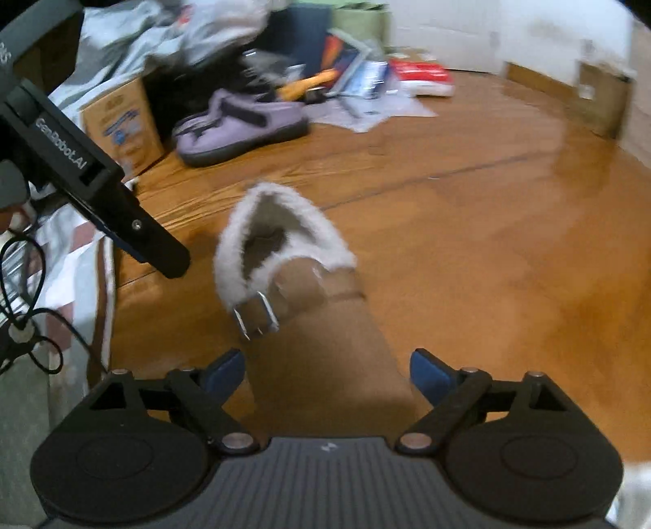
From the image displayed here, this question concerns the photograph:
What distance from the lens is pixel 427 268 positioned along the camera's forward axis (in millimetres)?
283

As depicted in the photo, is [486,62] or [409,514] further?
[486,62]

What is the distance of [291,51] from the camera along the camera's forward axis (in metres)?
0.663

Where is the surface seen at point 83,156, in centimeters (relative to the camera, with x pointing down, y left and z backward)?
(-8.2, 16.3, -14.0)

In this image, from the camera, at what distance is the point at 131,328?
0.250 metres

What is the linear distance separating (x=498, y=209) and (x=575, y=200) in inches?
7.56

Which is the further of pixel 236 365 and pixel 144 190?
pixel 144 190

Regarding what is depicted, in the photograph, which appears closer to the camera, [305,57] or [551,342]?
[551,342]

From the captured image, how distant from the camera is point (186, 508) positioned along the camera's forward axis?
3.4cm

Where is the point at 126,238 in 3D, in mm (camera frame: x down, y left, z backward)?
(-31, 149, -188)

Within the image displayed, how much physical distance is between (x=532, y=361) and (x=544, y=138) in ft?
2.025

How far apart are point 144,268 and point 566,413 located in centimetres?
36.9

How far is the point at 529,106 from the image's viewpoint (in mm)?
735

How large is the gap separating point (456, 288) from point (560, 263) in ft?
0.505

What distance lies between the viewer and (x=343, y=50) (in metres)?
0.676

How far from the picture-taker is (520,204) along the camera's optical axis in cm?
35.0

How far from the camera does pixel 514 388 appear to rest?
0.075m

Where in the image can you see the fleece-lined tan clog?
[292, 284]
